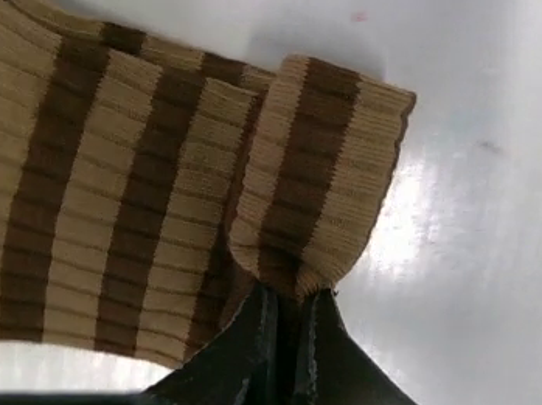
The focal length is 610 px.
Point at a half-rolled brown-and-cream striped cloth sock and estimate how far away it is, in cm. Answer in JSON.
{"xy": [52, 174], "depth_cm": 14.3}
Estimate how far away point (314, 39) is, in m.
0.15
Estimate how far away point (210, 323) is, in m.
0.15
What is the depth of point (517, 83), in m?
0.16
